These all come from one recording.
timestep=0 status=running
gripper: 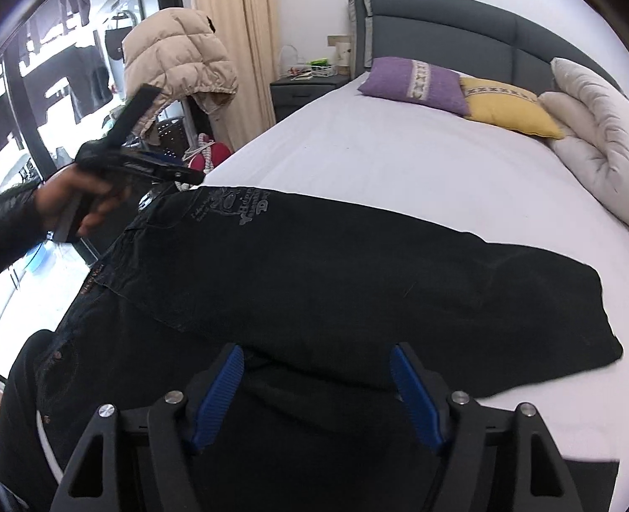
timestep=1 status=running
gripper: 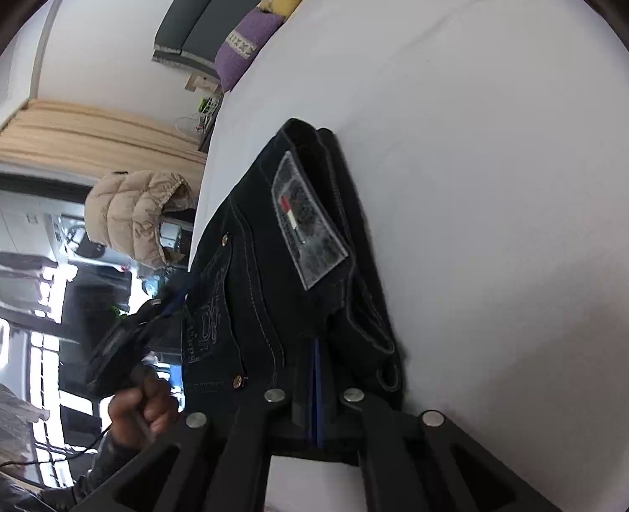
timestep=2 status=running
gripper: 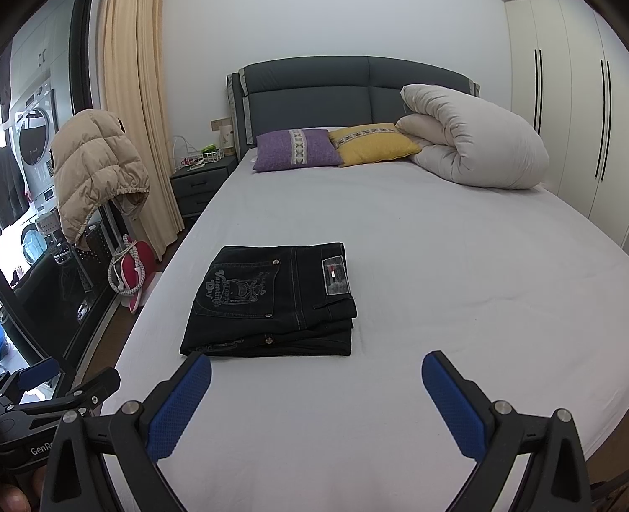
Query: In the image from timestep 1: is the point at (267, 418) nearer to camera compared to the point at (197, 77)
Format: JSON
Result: {"estimate": true}
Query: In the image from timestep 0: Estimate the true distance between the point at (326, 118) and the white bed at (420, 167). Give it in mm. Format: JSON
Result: {"estimate_mm": 362}
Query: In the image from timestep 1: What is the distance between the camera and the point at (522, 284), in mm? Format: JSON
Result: {"estimate_mm": 78}
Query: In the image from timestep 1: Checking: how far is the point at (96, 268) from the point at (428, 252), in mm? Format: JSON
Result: {"estimate_mm": 3123}
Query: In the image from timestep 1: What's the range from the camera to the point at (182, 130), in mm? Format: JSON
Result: {"estimate_mm": 2093}
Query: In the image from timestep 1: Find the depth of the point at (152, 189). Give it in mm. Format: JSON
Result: {"estimate_mm": 1382}
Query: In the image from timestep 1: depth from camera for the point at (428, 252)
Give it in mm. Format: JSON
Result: {"estimate_mm": 118}
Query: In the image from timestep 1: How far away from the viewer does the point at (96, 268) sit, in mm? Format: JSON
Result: {"estimate_mm": 2085}
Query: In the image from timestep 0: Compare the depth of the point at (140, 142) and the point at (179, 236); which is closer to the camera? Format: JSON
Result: {"estimate": "point at (179, 236)"}
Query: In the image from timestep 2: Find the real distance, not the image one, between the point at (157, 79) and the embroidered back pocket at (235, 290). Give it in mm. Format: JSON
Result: {"estimate_mm": 2298}
